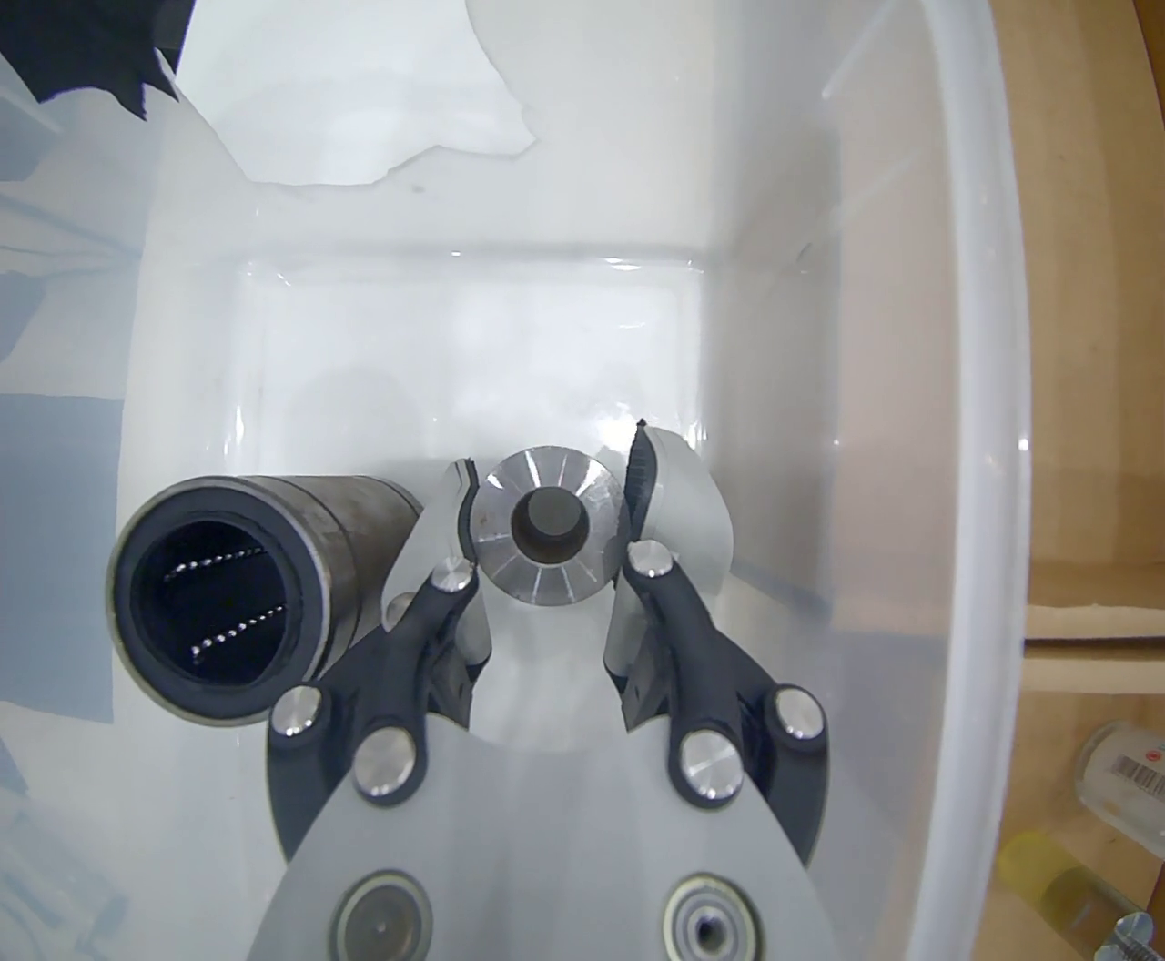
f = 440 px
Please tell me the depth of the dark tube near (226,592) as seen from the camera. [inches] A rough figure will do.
Around 4in.
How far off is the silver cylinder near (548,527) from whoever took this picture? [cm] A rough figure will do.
Around 11cm.
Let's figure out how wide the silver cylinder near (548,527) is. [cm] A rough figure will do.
Around 4cm.
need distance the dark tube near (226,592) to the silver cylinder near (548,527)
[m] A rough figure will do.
Around 0.09m.
